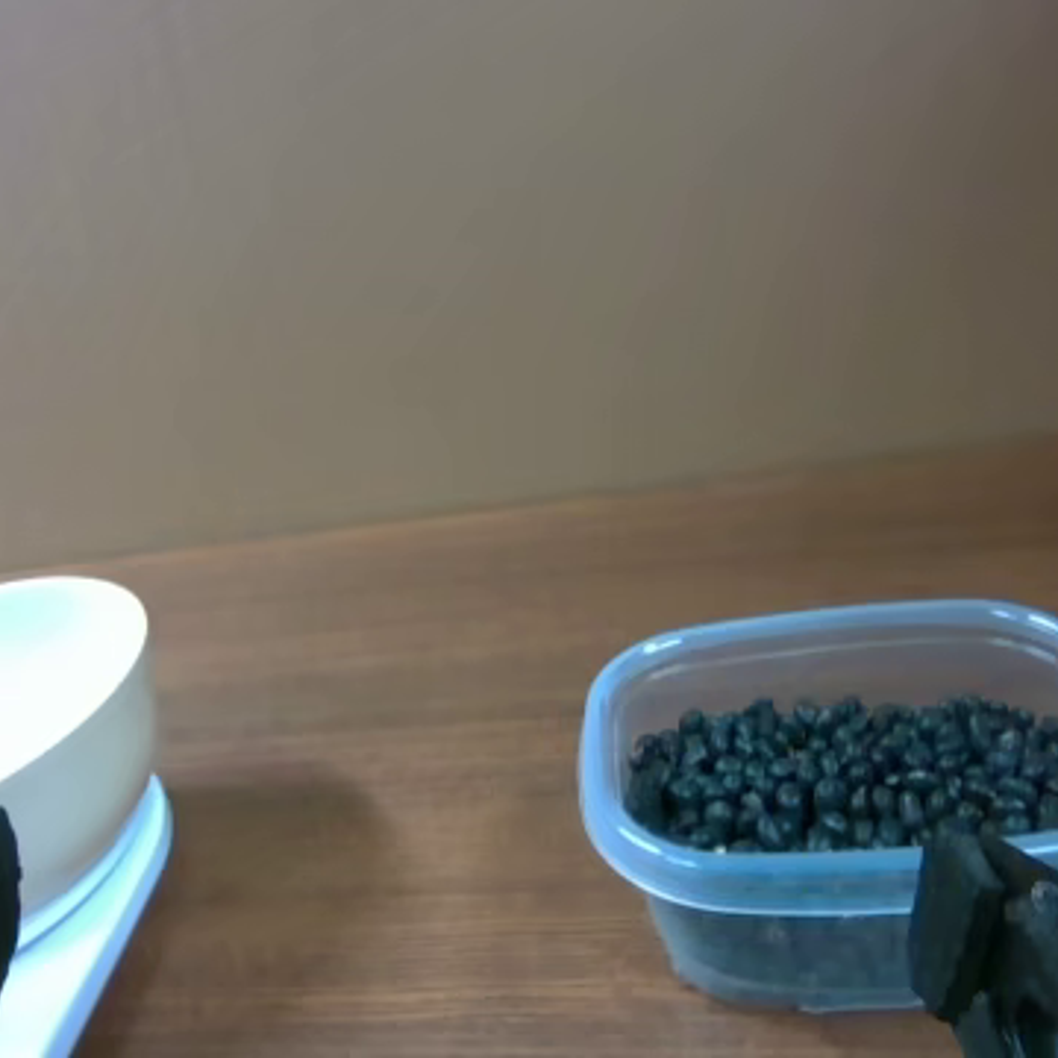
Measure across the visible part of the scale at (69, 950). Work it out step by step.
Real span ≈ 2.8 cm
Edges: (51, 905), (124, 942)
Apparent span = √((124 - 51)² + (942 - 905)²) = 82 px
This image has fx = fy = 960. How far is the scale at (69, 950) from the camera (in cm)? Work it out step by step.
Depth = focal length · real span / apparent span = 960 · 2.8 / 82 = 32.8 cm
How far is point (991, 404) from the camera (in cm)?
58.4
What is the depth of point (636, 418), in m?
0.61
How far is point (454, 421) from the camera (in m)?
0.62
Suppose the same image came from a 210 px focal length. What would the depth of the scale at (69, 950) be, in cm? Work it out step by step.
Depth = focal length · real span / apparent span = 210 · 2.8 / 82 = 7.2 cm
